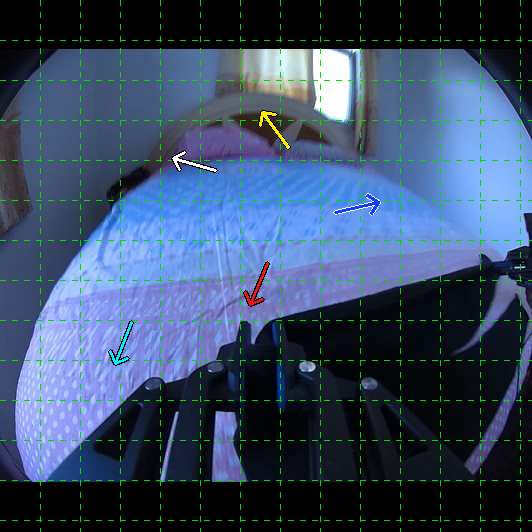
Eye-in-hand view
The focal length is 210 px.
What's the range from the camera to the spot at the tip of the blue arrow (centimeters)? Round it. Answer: approx. 66 cm
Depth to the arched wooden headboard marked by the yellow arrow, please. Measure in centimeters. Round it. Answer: approx. 133 cm
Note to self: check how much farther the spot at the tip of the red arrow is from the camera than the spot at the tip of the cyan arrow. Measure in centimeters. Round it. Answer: approx. 8 cm
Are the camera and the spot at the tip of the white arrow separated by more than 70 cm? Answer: yes
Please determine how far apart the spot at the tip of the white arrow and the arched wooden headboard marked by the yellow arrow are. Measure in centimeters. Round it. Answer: approx. 87 cm
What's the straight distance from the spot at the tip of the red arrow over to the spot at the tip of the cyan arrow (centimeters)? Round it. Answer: approx. 17 cm
